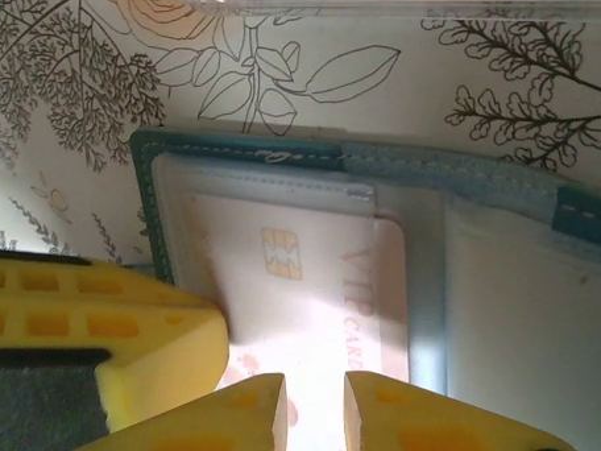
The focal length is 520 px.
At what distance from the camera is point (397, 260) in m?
0.096

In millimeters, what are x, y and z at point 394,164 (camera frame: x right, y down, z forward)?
(17, -11, 93)

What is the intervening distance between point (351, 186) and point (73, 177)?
97 mm

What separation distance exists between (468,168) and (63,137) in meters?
0.115

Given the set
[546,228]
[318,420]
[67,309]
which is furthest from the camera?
[318,420]

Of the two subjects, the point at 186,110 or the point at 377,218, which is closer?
the point at 377,218

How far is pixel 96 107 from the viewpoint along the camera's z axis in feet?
0.441

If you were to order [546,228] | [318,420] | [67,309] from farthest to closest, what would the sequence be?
[318,420] → [67,309] → [546,228]

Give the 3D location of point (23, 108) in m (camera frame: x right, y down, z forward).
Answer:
(-0.082, -0.035, 0.151)

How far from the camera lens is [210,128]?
0.385 feet

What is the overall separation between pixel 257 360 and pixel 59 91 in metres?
0.089

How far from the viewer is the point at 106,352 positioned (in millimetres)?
94

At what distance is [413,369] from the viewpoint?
10.5cm

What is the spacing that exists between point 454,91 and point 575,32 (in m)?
0.020

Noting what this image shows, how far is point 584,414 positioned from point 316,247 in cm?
5.7

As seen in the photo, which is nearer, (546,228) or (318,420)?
(546,228)

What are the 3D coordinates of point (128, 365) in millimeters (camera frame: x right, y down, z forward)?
(-30, 25, 93)

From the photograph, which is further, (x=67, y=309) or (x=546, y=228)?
(x=67, y=309)

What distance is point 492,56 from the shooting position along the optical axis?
3.17 inches

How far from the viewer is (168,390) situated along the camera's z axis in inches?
4.10

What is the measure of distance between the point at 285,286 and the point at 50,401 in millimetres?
48

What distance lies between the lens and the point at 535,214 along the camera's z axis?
8.3 centimetres

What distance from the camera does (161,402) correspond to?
10.3 cm
